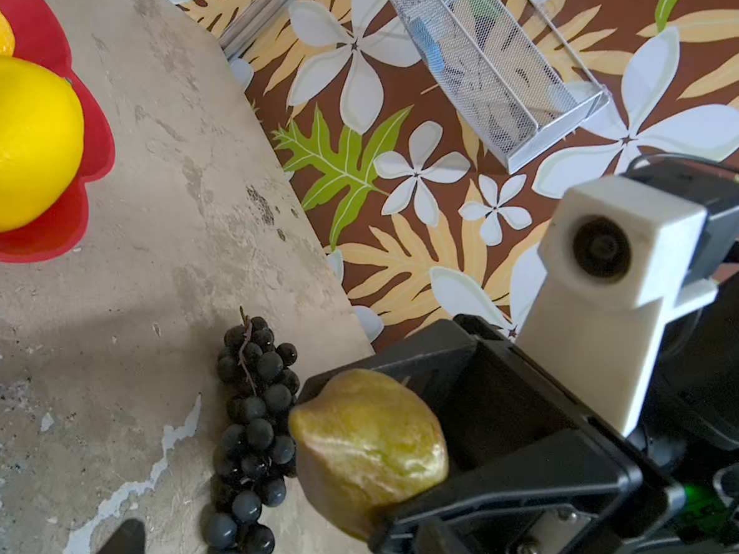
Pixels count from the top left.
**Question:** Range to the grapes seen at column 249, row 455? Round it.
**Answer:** It's roughly 25cm from the lens.

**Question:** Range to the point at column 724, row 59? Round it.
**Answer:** It's roughly 63cm from the lens.

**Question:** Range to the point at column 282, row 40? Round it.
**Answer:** It's roughly 77cm from the lens.

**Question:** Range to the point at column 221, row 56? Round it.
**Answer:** It's roughly 69cm from the lens.

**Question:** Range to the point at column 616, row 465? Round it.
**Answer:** It's roughly 15cm from the lens.

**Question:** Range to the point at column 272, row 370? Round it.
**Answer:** It's roughly 28cm from the lens.

